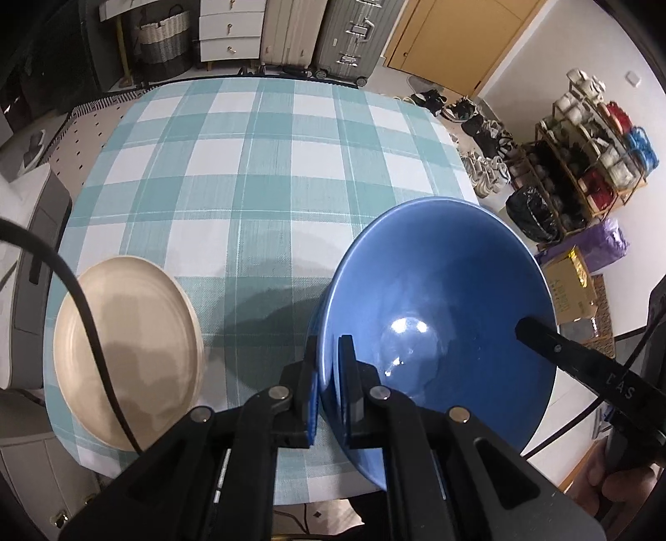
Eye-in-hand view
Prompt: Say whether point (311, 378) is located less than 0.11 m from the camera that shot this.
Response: yes

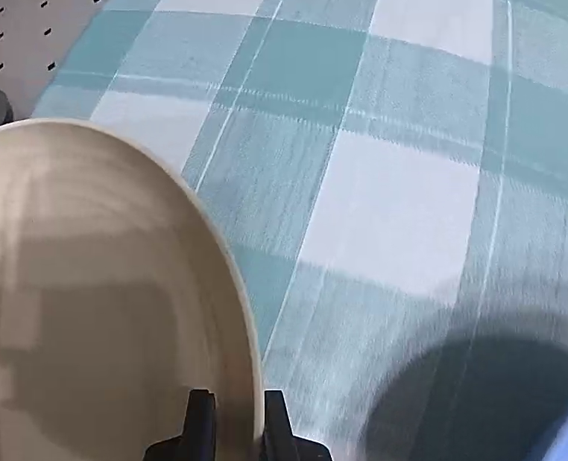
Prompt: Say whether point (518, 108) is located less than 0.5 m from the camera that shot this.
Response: yes

